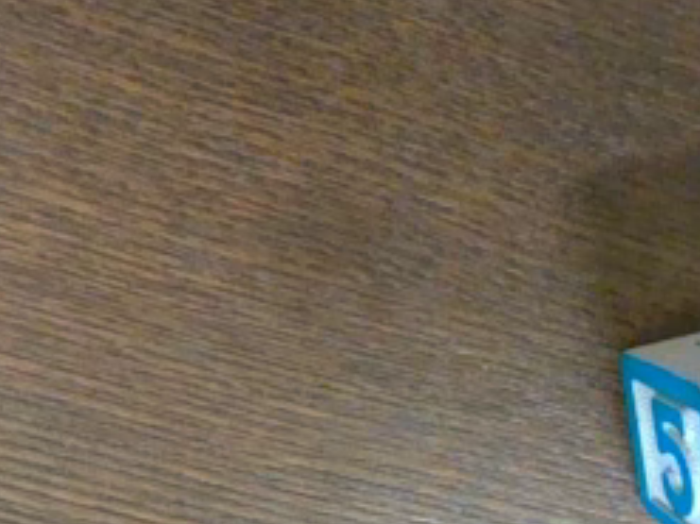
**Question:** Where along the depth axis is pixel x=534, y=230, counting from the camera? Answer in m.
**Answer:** 0.160 m

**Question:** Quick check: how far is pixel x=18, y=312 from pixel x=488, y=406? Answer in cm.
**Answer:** 8.2 cm

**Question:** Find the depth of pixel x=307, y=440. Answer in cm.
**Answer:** 15.8 cm

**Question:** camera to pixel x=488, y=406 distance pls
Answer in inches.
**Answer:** 6.4 in

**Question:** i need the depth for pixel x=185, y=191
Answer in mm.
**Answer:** 151 mm

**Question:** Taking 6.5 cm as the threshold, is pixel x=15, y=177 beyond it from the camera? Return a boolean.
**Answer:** true

